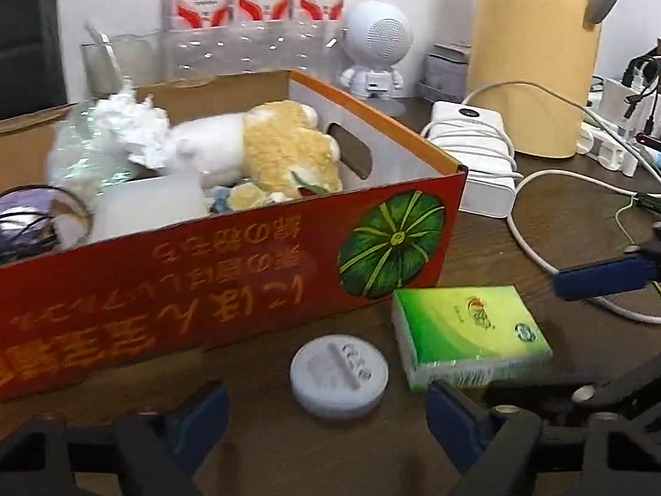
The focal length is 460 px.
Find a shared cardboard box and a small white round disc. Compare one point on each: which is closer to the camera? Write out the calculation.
Shared cardboard box: at (27, 326), depth ~ 14.8 cm
Small white round disc: at (338, 375), depth ~ 18.4 cm
Comparison: 14.8 < 18.4
Closer to the camera: shared cardboard box
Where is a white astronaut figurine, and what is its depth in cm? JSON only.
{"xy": [379, 31], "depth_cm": 44.0}
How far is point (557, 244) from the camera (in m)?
0.296
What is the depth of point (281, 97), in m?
0.373
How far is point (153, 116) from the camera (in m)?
0.290
